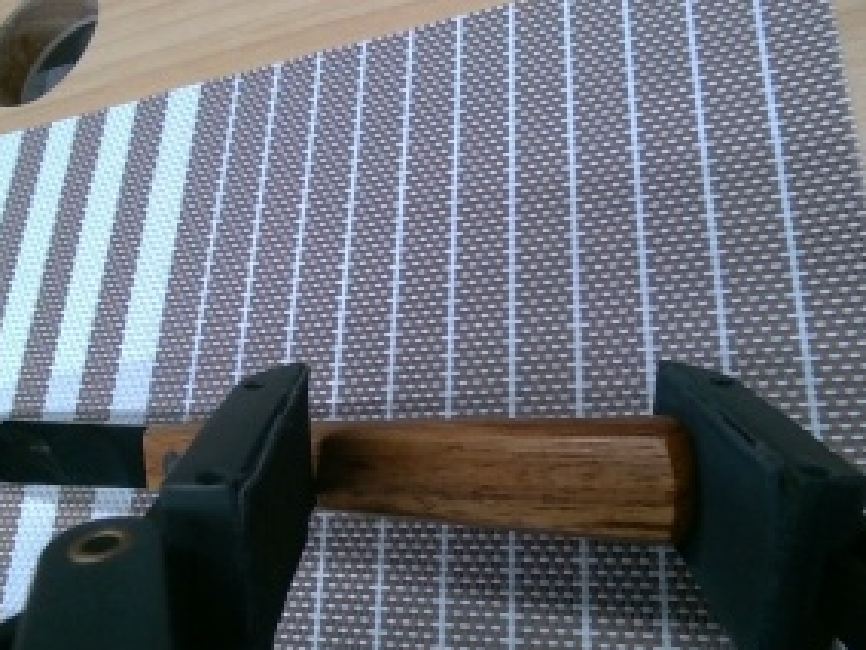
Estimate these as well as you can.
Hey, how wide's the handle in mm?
~14 mm

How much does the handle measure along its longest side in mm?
~52 mm

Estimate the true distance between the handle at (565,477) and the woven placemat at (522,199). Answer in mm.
~74 mm

